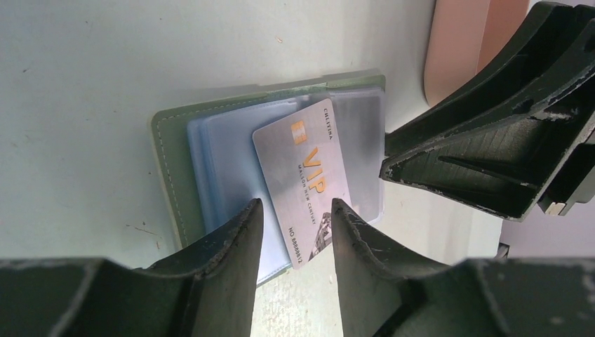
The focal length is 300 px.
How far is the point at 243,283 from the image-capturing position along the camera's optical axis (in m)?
0.096

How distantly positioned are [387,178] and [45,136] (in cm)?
16.8

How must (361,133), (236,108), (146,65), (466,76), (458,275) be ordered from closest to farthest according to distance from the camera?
(458,275)
(146,65)
(236,108)
(361,133)
(466,76)

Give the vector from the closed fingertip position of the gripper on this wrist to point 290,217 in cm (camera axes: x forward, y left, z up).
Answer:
(1.4, 0.3, -0.8)

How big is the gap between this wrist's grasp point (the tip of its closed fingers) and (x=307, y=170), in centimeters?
2.4

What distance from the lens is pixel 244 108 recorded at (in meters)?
0.138

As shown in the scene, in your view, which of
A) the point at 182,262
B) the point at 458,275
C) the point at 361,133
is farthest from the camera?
the point at 361,133

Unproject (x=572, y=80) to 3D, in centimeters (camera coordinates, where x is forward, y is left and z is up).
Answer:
(12.8, -11.7, 3.8)

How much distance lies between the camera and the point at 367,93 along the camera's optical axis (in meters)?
0.192

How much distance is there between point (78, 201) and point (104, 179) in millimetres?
11

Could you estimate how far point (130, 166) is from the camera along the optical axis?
11.5 centimetres

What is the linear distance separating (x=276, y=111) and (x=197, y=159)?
0.045 metres

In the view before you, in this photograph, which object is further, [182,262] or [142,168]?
[142,168]

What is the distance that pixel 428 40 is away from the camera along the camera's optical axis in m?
0.248

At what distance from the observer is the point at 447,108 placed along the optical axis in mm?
185

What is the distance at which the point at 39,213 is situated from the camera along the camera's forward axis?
0.099 metres

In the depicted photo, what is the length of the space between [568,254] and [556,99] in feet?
1.951

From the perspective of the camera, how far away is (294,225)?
166mm

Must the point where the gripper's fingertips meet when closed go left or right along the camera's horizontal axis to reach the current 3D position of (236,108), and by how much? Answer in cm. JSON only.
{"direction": "left", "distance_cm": 2.8}

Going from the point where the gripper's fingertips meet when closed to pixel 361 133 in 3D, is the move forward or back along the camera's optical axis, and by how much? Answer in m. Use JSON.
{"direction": "forward", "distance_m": 0.043}

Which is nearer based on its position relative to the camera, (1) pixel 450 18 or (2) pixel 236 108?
(2) pixel 236 108

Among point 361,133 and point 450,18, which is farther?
point 450,18

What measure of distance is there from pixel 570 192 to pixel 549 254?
1.833 feet

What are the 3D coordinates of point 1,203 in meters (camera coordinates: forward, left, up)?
(0.092, 0.092, -0.010)

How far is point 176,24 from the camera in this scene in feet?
0.382

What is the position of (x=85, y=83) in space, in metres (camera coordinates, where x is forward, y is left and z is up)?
(0.101, 0.072, 0.029)

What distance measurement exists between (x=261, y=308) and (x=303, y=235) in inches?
1.99
